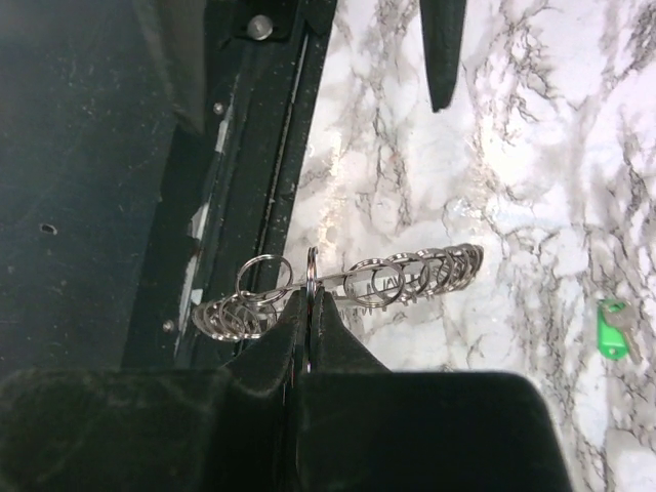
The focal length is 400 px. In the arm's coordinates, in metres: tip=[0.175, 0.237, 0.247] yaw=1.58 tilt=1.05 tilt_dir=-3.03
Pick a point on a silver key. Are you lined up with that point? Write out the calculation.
Silver key: pixel (622, 318)
Going straight down, the gripper lands at: (367, 309)
Gap right in the picture ≈ 0.214 m
Gap up in the picture ≈ -0.011 m
Picture right, in the arm's axes = (cos(yaw), sin(yaw)) = (cos(1.58), sin(1.58)) = (-0.009, 1.000)
Picture up, in the arm's axes = (-sin(yaw), cos(yaw)) = (-1.000, -0.009)
Move = gap right * picture right + gap up * picture up = 0.214 * (-0.009, 1.000) + (-0.011) * (-1.000, -0.009) = (0.009, 0.214) m
Target = tip + move = (0.175, 0.237) + (0.009, 0.214) = (0.184, 0.451) m
Length of the move = sqrt(0.009^2 + 0.214^2) = 0.214 m
Lined up (within 0.02 m)? 0.214 >= 0.02, so no
